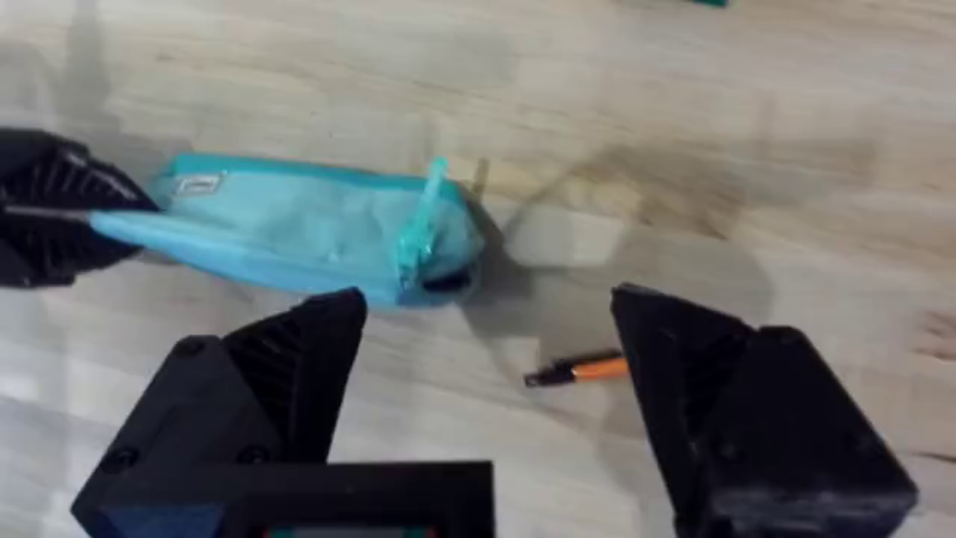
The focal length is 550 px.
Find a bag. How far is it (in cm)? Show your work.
Pixel: (284, 232)
Edge pixels: (93, 228), (478, 233)
Apparent size = sqrt((478 - 93)**2 + (233 - 228)**2) = 385 px
Actual size ~ 21.7 cm
Depth = focal length * actual size / apparent size = 550 * 21.7 / 385 = 31.0 cm
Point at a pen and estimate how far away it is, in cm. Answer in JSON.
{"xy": [577, 371], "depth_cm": 35.1}
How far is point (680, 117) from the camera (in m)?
0.337
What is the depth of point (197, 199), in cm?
32.5
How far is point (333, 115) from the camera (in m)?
0.376
